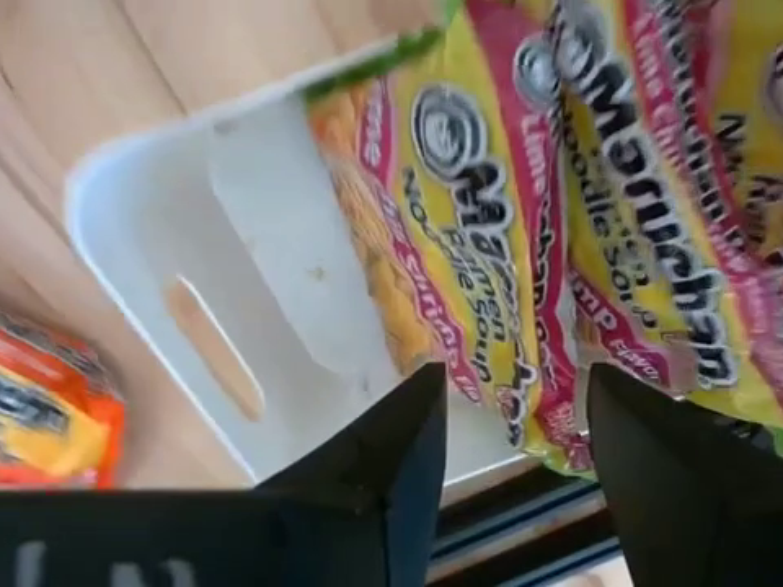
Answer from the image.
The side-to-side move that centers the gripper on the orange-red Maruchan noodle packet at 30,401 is 0.182m to the left.
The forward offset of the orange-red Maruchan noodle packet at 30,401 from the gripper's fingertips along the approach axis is 0.079m.
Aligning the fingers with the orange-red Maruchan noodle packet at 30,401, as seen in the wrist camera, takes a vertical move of 0.054m down.
